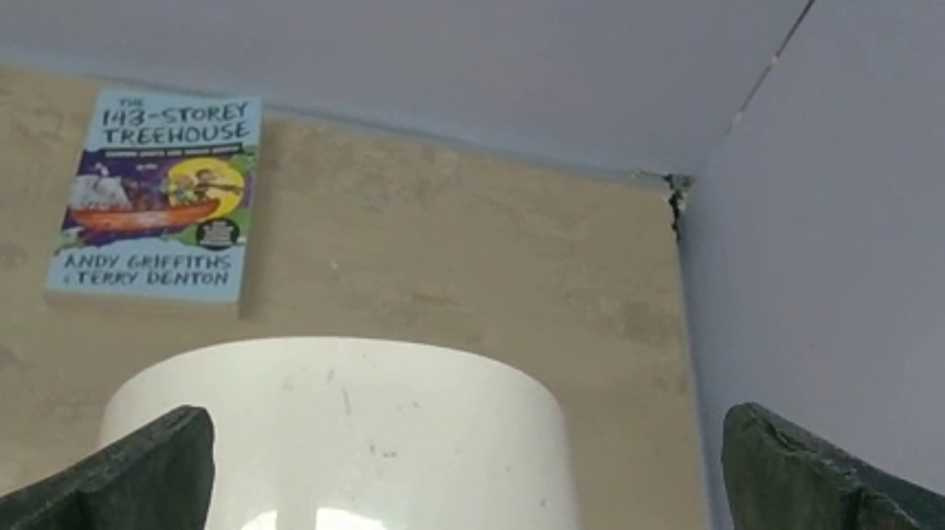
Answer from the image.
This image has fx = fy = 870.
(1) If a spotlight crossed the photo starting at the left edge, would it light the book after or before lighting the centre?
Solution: before
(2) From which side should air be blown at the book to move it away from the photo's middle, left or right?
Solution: right
